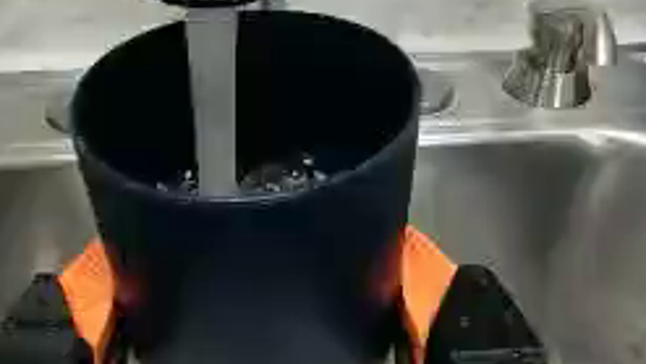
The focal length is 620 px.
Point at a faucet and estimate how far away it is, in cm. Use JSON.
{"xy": [571, 30], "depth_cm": 36.9}
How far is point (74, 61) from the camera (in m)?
0.463
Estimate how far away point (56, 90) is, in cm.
42.6
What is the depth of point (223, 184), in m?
0.153
